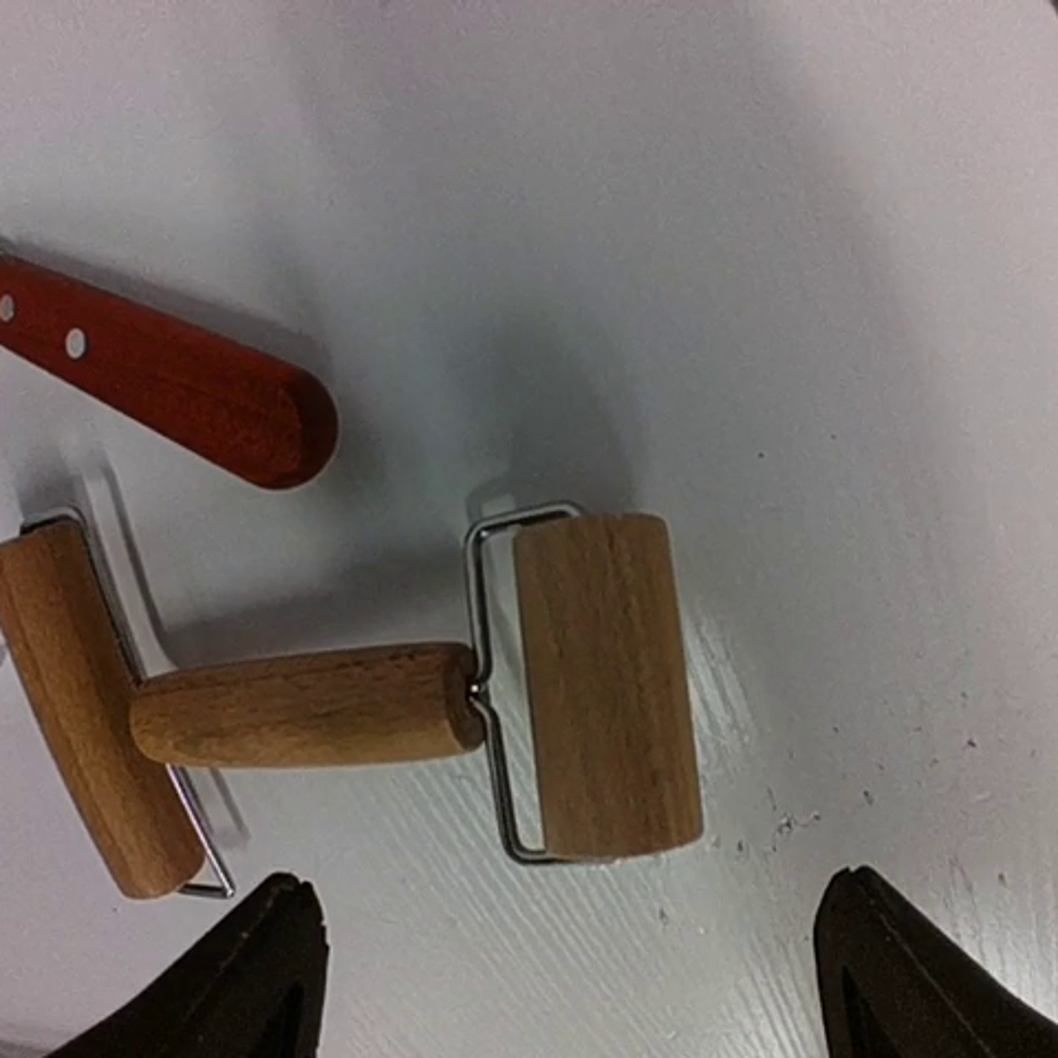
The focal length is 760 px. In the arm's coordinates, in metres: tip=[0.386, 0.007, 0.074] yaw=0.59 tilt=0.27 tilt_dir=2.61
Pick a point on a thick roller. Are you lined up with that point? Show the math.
Thick roller: at (600, 622)
Where the gripper would land: (615, 766)
Offset right in the picture ≈ -0.004 m
Offset up in the picture ≈ 0.025 m
Picture right, in the arm's axes = (cos(yaw), sin(yaw)) = (cos(0.59), sin(0.59)) = (0.831, 0.556)
Picture up, in the arm's axes = (-sin(yaw), cos(yaw)) = (-0.556, 0.831)
Move = offset right × picture right + offset up × picture up = -0.004 × (0.831, 0.556) + 0.025 × (-0.556, 0.831) = (-0.017, 0.019) m
Target = tip + move = (0.386, 0.007) + (-0.017, 0.019) = (0.369, 0.026) m
Length of the move = √((-0.017)² + 0.019²) = 0.025 m
Lined up (within 0.02 m)? 0.025 ≥ 0.02, so no
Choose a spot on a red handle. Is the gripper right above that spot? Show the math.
Red handle: at (236, 406)
Where the gripper would land: (615, 766)
Offset right in the picture ≈ -0.083 m
Offset up in the picture ≈ 0.064 m
Picture right, in the arm's axes = (cos(yaw), sin(yaw)) = (cos(0.59), sin(0.59)) = (0.831, 0.556)
Picture up, in the arm's axes = (-sin(yaw), cos(yaw)) = (-0.556, 0.831)
Move = offset right × picture right + offset up × picture up = -0.083 × (0.831, 0.556) + 0.064 × (-0.556, 0.831) = (-0.105, 0.007) m
Target = tip + move = (0.386, 0.007) + (-0.105, 0.007) = (0.281, 0.014) m
Length of the move = √((-0.105)² + 0.007²) = 0.105 m
Lined up (within 0.02 m)? 0.105 ≥ 0.02, so no
